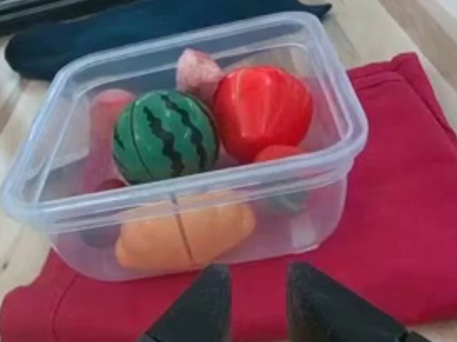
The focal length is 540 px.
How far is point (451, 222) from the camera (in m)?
0.253
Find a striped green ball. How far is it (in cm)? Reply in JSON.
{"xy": [165, 142], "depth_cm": 29.0}
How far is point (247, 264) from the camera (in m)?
0.268
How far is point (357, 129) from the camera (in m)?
0.229
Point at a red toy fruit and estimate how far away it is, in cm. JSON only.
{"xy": [262, 102], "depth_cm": 30.6}
